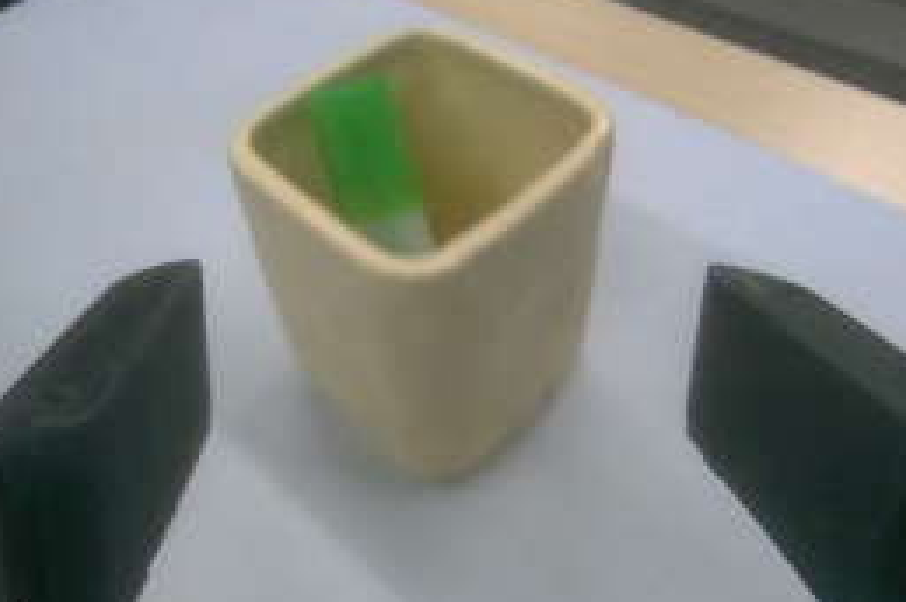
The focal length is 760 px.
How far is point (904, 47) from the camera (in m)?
1.508
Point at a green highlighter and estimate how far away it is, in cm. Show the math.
Pixel: (351, 106)
Opposite edges: (329, 183), (409, 159)
Span in pixels = √((409 - 329)² + (183 - 159)²) = 84 px
True span ≈ 2.3 cm
Depth = focal length · true span / span in pixels = 760 · 2.3 / 84 = 20.8 cm
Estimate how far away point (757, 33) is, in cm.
158.1
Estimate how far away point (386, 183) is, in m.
0.210
